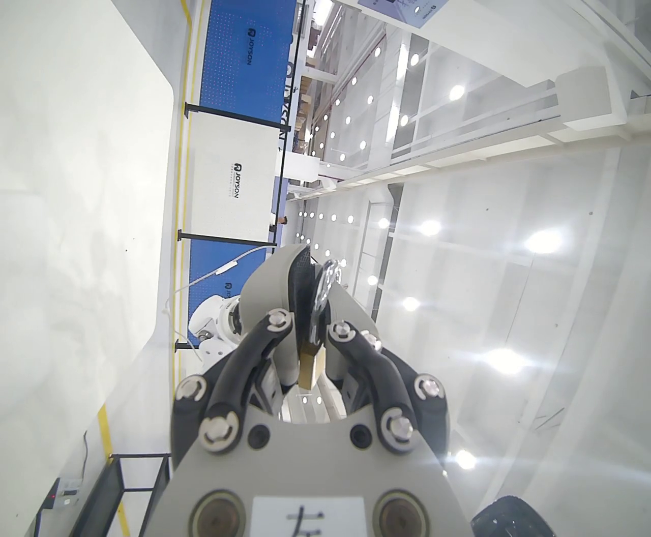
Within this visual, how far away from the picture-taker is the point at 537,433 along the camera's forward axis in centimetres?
273.6

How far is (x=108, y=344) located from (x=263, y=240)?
276.4cm

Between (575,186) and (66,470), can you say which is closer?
(66,470)

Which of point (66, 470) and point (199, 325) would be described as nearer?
point (199, 325)

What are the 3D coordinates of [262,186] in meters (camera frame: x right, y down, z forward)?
(-0.643, -1.001, 2.923)

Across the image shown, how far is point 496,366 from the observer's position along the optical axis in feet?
10.725

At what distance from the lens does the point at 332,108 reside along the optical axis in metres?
6.301

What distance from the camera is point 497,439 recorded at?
3.115 meters

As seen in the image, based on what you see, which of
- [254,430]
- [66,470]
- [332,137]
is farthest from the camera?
[332,137]

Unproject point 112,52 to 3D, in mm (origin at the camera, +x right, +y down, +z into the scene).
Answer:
(-260, -277, 278)

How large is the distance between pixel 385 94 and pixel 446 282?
12.464 ft

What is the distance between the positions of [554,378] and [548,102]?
139.35 inches

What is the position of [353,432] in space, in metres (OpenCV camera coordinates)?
(0.010, 0.042, 0.062)

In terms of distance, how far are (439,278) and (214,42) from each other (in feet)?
14.590

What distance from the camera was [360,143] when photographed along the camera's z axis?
5738 millimetres

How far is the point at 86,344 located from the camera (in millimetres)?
332

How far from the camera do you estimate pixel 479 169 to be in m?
3.776

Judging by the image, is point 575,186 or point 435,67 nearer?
point 575,186

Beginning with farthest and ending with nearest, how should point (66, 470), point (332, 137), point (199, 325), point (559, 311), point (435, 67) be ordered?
point (332, 137)
point (435, 67)
point (559, 311)
point (66, 470)
point (199, 325)

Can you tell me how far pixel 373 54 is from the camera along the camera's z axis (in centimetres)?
488.7

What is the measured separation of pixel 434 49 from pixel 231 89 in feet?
12.651

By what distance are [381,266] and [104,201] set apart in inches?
206.85

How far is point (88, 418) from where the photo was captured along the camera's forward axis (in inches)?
13.84
